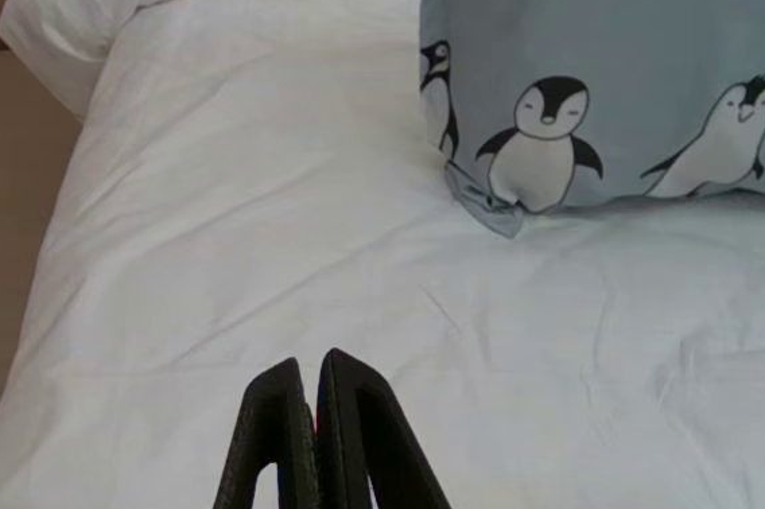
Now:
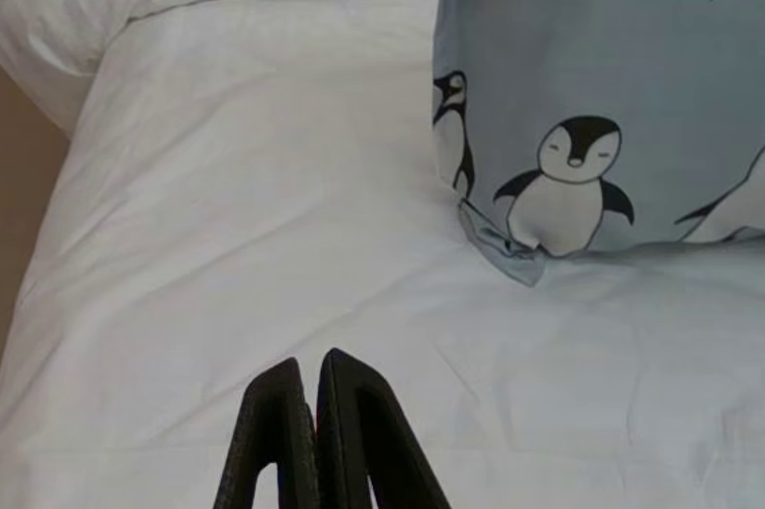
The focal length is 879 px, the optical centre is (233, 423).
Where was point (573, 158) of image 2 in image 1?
[545, 116]
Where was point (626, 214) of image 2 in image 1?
[596, 169]
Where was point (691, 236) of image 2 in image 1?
[655, 189]
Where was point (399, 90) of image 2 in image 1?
[391, 68]
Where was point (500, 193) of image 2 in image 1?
[481, 151]
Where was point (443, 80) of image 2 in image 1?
[429, 49]
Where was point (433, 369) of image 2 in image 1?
[419, 306]
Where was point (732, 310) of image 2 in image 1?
[693, 256]
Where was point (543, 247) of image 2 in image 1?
[521, 202]
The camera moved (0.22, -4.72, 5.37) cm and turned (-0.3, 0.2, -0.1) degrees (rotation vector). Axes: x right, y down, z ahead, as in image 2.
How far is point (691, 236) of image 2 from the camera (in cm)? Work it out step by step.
Same point in image 1: (655, 189)
Lens distortion: small
With the camera's turn undone = (655, 189) rotated by (0.3, -0.2, 0.1) degrees = (652, 185)
Shift in y = 185 - 236 = -51 px
Pixels from centre = 185 - 423 = -238 px
Depth = (focal length * move down - pixels from centre * move ahead) / shift = (879 * (-4.72) - (-238) * 5.37) / (-51) = (-4148.88 - (-1278.06)) / (-51) = -2870.82 / (-51) = 56.3 cm
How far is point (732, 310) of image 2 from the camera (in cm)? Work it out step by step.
Same point in image 1: (693, 256)
Lens distortion: small
With the camera's turn undone = (693, 256) rotated by (0.3, -0.2, 0.1) degrees = (690, 252)
Shift in y = 252 - 310 = -58 px
Pixels from centre = 252 - 423 = -171 px
Depth = (focal length * move down - pixels from centre * move ahead) / shift = (879 * (-4.72) - (-171) * 5.37) / (-58) = (-4148.88 - (-918.27)) / (-58) = -3230.61 / (-58) = 55.7 cm
